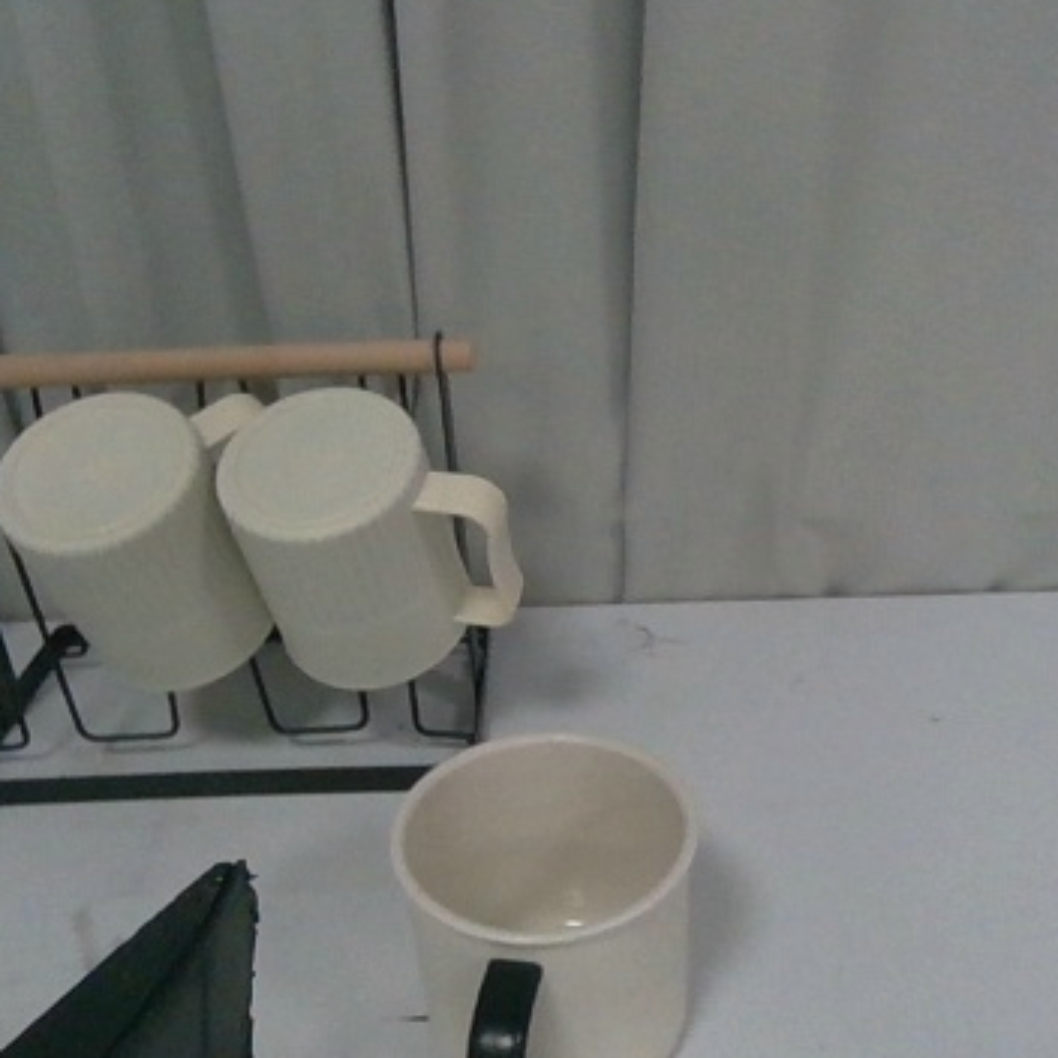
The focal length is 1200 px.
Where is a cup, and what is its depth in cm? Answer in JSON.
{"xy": [542, 855], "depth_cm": 42.7}
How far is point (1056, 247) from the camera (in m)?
0.518
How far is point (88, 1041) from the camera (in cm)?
7.5
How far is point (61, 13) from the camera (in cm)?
44.1
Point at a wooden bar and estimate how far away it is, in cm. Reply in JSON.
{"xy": [314, 359], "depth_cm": 48.1}
